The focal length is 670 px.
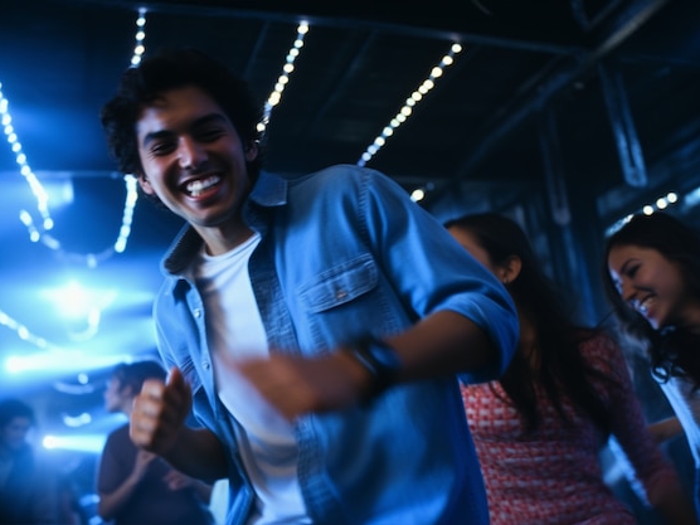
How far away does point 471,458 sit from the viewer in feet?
3.96

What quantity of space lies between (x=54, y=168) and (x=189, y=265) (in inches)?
174

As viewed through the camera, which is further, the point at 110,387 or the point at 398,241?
the point at 110,387

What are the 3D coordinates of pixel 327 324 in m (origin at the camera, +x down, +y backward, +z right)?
(0.11, -1.23, -0.04)

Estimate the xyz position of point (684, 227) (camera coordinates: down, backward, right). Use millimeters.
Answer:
(-129, -2480, 1224)

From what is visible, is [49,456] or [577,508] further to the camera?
[49,456]

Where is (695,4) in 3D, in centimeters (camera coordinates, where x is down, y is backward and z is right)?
(-154, -404, 206)

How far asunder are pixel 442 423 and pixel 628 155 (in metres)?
3.66

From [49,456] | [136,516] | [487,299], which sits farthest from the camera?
[49,456]

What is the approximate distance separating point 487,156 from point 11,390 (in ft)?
25.2

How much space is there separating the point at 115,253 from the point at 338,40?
385 centimetres

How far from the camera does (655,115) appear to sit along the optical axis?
235 inches

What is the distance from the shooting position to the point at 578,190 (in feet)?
20.6

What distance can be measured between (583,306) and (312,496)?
4.85 meters

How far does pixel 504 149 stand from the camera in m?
6.56

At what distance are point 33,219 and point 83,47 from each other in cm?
277

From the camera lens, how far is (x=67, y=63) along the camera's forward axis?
4.63 m

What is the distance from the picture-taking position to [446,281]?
1108 millimetres

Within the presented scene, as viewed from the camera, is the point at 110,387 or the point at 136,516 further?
the point at 110,387

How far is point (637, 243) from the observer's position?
245cm

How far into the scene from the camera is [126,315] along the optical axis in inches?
390

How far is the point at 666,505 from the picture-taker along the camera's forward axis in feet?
6.12

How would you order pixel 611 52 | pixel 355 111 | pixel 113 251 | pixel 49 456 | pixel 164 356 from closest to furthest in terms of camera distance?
pixel 164 356, pixel 611 52, pixel 355 111, pixel 113 251, pixel 49 456
